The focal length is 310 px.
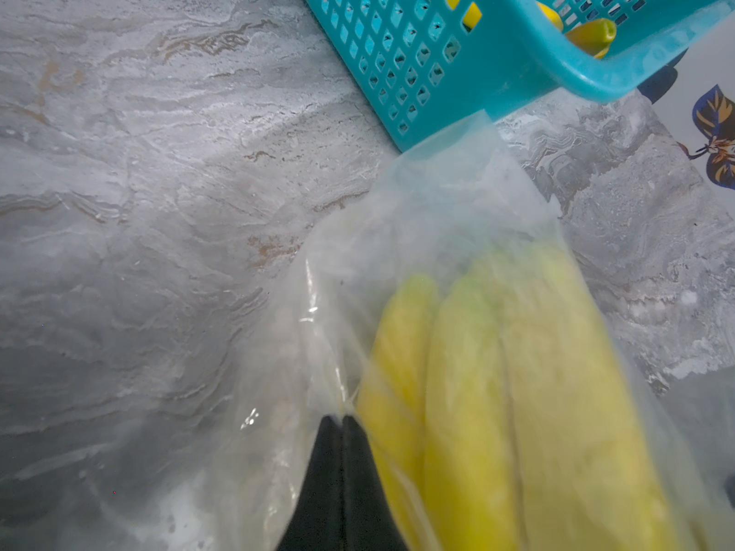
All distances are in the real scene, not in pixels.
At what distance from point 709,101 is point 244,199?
0.62 metres

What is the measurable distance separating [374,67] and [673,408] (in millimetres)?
319

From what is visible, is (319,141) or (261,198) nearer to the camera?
(261,198)

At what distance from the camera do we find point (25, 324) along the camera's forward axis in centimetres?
10.2

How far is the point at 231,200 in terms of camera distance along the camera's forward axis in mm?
145

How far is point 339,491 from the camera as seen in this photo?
70mm

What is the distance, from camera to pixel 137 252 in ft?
0.40

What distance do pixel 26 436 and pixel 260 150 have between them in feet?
0.46

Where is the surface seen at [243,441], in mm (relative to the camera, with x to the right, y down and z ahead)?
(-51, 63, 125)

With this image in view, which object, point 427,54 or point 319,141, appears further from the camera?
point 319,141

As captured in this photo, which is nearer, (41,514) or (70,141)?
(41,514)

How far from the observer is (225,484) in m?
0.12

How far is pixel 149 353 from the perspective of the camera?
0.383ft

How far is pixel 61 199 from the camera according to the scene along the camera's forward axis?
0.11m

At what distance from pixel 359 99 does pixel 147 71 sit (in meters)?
0.12

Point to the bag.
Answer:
(435, 201)

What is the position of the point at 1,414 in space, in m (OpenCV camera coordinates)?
(-0.121, 0.043, 0.095)

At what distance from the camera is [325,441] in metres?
0.08
